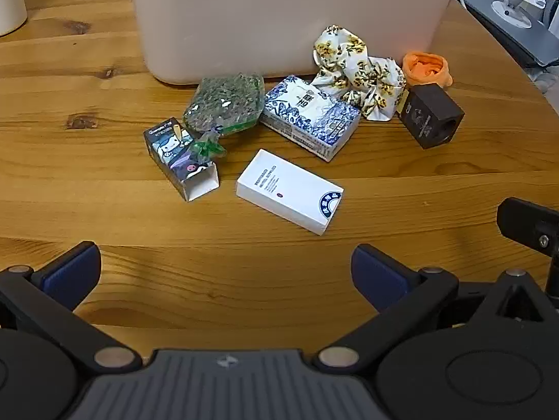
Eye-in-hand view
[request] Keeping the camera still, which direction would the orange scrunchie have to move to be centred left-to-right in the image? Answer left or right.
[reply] left
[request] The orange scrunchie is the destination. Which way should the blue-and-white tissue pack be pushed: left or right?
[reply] right
